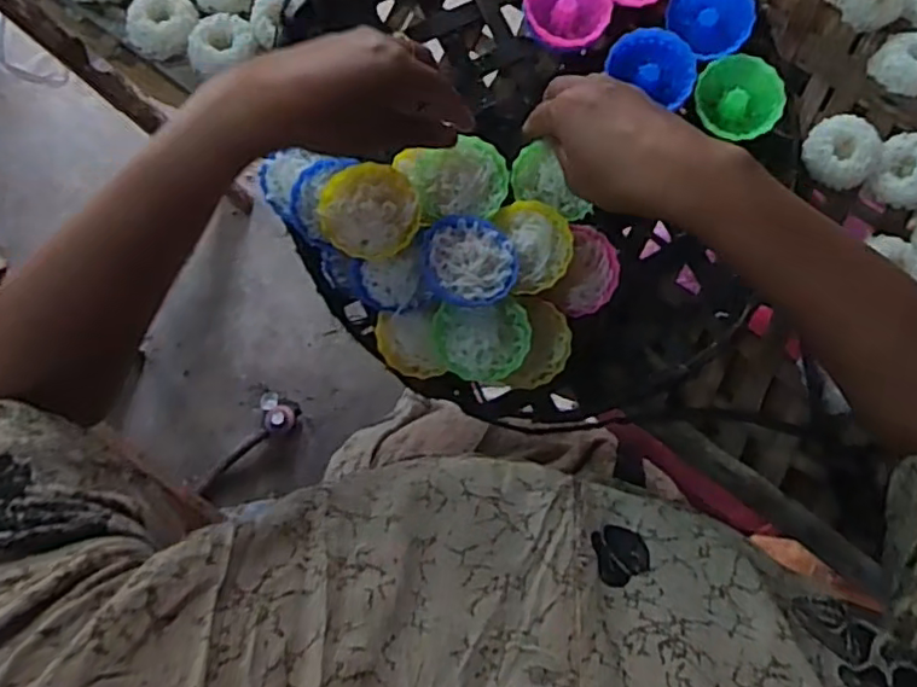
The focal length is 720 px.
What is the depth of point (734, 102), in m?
0.501
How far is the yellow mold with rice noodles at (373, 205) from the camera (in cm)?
44.3
